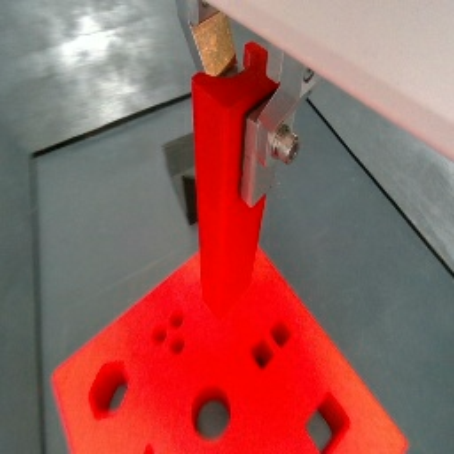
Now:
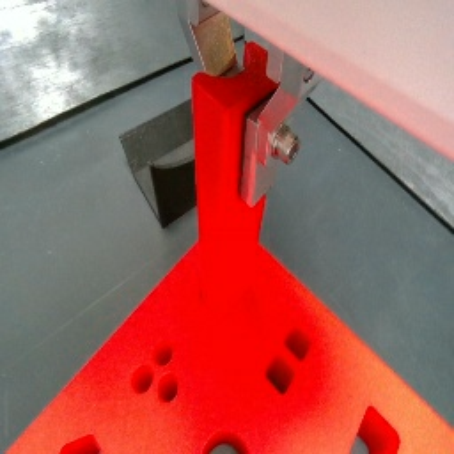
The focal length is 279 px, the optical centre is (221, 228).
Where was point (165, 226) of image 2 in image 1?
[192, 223]
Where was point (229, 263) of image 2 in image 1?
[227, 260]
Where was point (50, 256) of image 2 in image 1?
[102, 233]
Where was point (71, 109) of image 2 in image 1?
[127, 116]
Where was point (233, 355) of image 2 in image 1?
[227, 332]
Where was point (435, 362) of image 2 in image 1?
[406, 379]
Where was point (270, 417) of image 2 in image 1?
[249, 382]
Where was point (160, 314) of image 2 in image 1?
[177, 291]
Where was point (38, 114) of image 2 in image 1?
[101, 118]
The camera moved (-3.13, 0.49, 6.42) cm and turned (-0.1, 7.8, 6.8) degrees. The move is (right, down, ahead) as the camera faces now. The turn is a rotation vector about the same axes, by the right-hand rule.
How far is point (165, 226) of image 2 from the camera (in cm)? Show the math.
Same point in image 1: (192, 223)
Lens distortion: small
Without the rotation = (192, 223) rotated by (0.1, -7.8, -6.8) degrees = (152, 228)
Parallax in x = 152 - 165 = -13 px
Pixels from centre = 152 - 221 = -69 px
Depth = (focal length × move right - pixels from centre × move ahead) / parallax = (279 × (-3.13) - (-69) × 6.42) / (-13) = (-873.27 - (-442.98)) / (-13) = -430.29 / (-13) = 33.1 cm
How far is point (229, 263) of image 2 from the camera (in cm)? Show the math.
Same point in image 1: (227, 260)
Lens distortion: small, but non-square pixels can throw off triangulation
Depth by eye ≈ 18.6 cm
